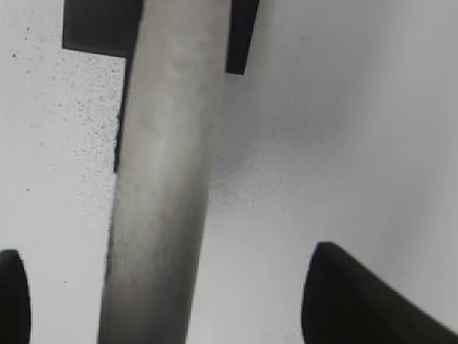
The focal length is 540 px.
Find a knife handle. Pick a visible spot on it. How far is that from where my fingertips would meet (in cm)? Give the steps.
Where the fingertips would meet: pixel (170, 291), depth ≈ 12.1 cm
Knife handle: pixel (157, 188), depth ≈ 9.9 cm
Ahead = object depth - fingertip depth = 9.9 - 12.1 = -2.2 cm
Right of the fingertips ≈ -0.2 cm
Down from the fingertips ≈ -2.4 cm
Distance = sqrt(ahead^2 + right^2 + down^2) = sqrt((-2.2)^2 + (-0.2)^2 + (-2.4)^2) = 3.3 cm
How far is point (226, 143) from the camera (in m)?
0.254
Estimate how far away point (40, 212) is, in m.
0.268
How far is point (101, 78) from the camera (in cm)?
23.8
